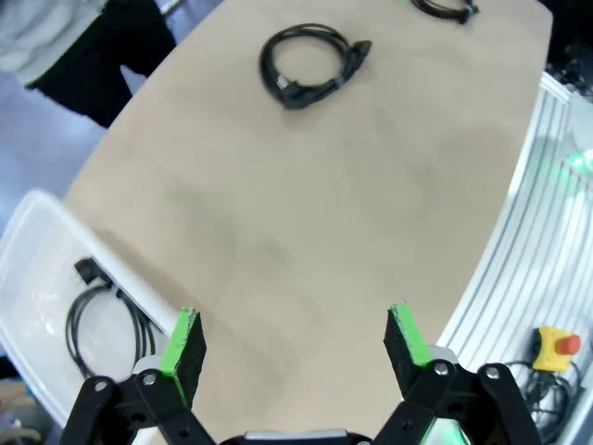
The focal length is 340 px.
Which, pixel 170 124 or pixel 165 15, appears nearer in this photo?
pixel 170 124

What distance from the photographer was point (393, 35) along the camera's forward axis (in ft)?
1.62

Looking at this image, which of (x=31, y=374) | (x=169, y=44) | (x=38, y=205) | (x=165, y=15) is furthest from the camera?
(x=165, y=15)

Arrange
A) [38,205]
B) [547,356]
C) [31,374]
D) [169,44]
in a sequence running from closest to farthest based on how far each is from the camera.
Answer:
1. [31,374]
2. [38,205]
3. [547,356]
4. [169,44]

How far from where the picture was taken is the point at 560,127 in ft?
1.94

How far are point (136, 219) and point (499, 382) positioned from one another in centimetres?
47.9

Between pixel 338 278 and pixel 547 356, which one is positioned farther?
pixel 547 356

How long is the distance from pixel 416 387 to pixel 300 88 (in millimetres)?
446

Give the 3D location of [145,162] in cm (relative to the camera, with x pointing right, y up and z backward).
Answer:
(-23.0, 10.1, -47.2)

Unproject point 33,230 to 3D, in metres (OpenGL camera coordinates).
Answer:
(-0.379, -0.002, -0.382)

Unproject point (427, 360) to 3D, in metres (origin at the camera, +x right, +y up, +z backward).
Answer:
(0.044, -0.044, -0.101)

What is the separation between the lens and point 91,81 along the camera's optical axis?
68.3 centimetres

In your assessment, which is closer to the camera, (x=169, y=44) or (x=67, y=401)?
(x=67, y=401)

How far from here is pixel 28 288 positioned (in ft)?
1.35

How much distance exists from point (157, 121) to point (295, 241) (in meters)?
0.29

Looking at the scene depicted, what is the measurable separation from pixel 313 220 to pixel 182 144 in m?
0.23

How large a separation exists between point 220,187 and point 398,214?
24.4 centimetres

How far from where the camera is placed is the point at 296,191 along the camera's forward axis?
44.6 cm

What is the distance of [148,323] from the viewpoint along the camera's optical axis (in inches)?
15.56

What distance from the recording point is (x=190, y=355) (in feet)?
0.39

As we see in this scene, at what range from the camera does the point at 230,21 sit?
519 mm

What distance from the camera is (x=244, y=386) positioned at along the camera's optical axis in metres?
0.40

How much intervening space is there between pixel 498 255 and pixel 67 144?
198.0 centimetres
